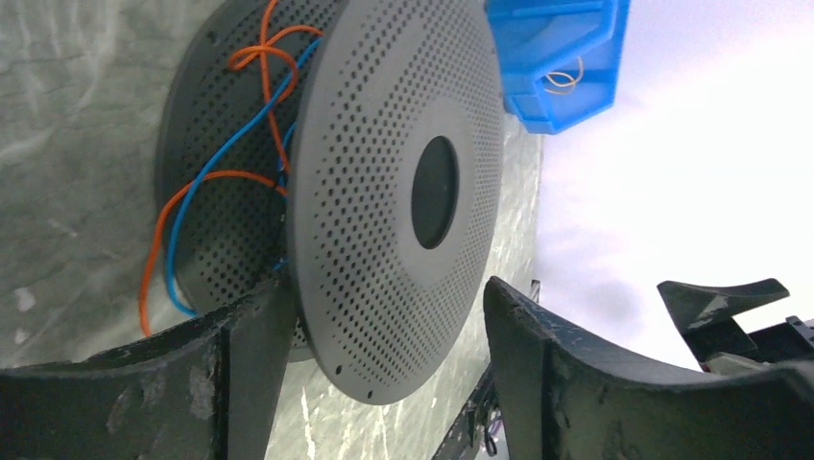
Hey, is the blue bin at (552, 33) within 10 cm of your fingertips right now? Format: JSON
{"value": false}
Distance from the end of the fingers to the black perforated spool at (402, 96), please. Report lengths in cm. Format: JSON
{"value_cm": 6.8}
